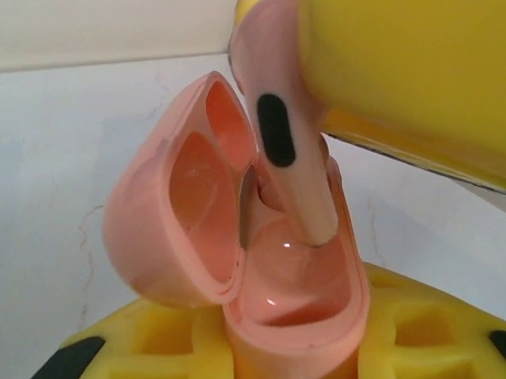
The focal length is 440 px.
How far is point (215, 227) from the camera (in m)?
0.070
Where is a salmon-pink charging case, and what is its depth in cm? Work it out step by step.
Location: (295, 298)
Endpoints: (146, 140), (358, 345)
Span in the image = sqrt((358 - 146)**2 + (345 - 140)**2) = 295 px
Physical span ~ 4.3 cm
Depth = focal length * physical span / span in the image = 440 * 4.3 / 295 = 6.4 cm
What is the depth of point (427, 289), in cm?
7.5
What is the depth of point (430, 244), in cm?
47.2
